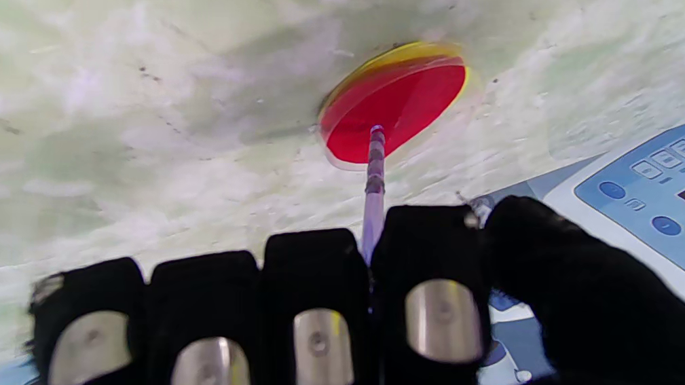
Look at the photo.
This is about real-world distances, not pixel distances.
(1) I want to know how far pixel [333, 28] is from pixel [216, 136].
Solution: ~2.8in
(2) I want to know how far pixel [332, 116] is from pixel [684, 262].
Solution: ~20.2in
(3) I want to know how far pixel [58, 137] is from pixel [484, 3].
Solution: ~6.9in
(4) depth of pixel [58, 137]
Solution: ~5.3in
